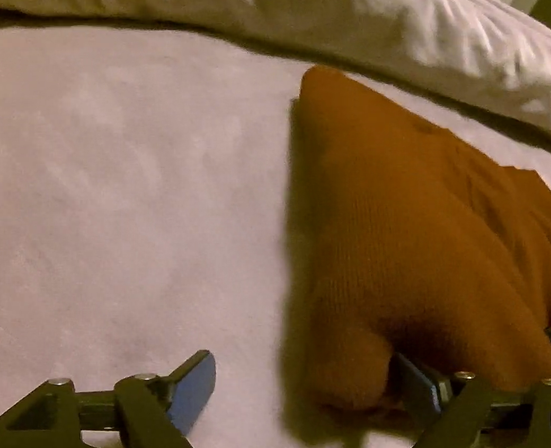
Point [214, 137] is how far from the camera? 10.9 inches
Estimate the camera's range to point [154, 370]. 6.1 inches
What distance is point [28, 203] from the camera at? 7.6 inches
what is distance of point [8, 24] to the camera 13.2 inches
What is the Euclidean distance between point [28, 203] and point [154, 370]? 4.8 inches
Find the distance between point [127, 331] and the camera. 6.4 inches
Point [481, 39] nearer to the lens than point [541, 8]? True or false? true
